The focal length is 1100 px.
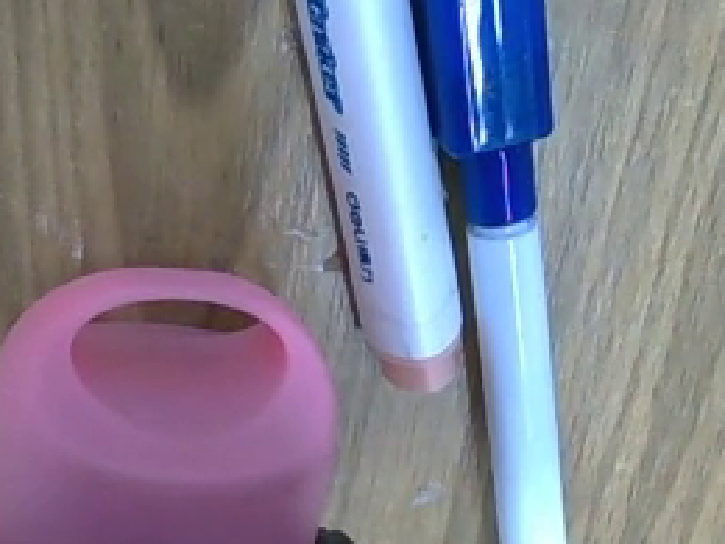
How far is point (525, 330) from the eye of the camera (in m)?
0.148

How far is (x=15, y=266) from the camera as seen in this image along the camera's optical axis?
142 mm

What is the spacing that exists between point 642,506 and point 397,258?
0.065m

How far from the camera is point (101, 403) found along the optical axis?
11.7cm

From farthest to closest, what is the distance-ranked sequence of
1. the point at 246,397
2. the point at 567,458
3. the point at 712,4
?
the point at 567,458 → the point at 712,4 → the point at 246,397

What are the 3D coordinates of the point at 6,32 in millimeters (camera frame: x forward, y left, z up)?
(131, 43, 29)

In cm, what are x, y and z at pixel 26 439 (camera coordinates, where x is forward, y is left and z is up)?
(11.4, 3.7, -1.8)

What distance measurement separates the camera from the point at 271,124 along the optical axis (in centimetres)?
14.1

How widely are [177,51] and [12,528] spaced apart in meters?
0.061

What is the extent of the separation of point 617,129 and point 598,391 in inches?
1.51

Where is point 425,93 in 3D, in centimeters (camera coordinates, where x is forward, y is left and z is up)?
(13.8, -0.7, 2.1)

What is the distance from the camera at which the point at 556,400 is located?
163mm

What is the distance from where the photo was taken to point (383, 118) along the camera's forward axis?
0.436ft

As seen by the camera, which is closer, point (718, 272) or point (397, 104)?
point (397, 104)

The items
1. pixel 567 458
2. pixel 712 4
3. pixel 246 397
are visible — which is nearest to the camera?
pixel 246 397

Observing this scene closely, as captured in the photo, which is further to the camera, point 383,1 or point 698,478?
point 698,478

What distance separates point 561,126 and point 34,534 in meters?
0.084

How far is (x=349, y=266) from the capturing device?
0.494ft

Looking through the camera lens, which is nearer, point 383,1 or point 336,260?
point 383,1

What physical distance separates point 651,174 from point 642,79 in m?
0.013

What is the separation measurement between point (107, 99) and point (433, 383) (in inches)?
2.19

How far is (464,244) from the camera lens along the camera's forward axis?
151 mm

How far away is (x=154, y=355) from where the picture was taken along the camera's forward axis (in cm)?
12.8
